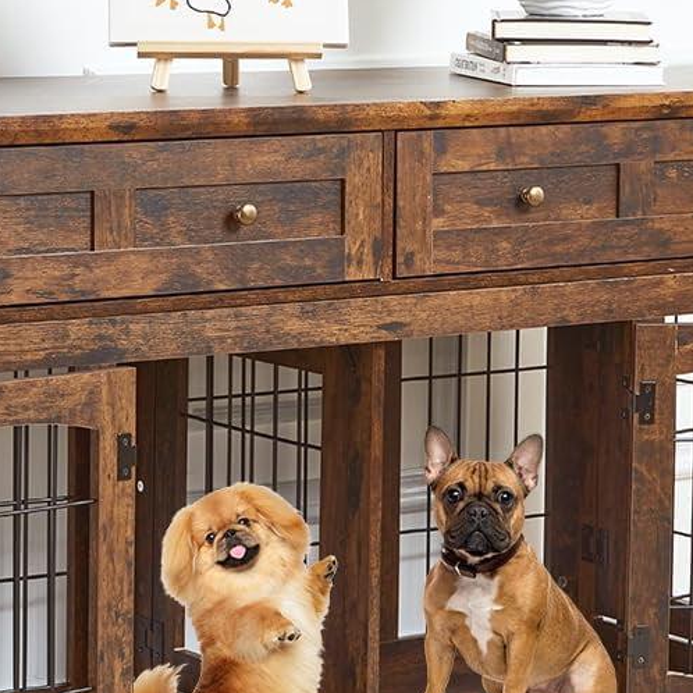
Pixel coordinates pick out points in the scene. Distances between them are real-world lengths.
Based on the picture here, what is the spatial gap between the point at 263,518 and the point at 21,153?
1.86ft

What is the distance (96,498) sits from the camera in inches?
98.1

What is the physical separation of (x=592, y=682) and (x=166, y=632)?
542mm

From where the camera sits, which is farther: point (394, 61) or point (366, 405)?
point (394, 61)

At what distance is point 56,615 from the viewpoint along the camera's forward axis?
3.18m

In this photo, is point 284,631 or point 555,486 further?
point 555,486

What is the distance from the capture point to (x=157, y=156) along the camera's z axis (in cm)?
251

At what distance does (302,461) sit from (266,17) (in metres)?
0.71

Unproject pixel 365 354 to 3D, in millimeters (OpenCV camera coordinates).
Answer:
(22, 9, 2724)

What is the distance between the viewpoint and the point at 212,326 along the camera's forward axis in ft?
8.46

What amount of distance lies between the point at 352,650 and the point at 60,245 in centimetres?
63

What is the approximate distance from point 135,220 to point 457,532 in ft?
2.16

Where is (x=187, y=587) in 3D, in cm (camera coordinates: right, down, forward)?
(-19, 28, 276)

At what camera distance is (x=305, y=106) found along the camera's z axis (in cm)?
260

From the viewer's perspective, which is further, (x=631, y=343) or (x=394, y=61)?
(x=394, y=61)

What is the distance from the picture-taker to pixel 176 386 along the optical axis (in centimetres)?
298

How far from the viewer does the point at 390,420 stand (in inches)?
131

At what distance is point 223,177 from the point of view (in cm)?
255

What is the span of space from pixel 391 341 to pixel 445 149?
258 mm

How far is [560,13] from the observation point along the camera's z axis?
120 inches

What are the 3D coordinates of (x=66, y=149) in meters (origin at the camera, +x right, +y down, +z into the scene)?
(-0.29, -0.21, 2.45)
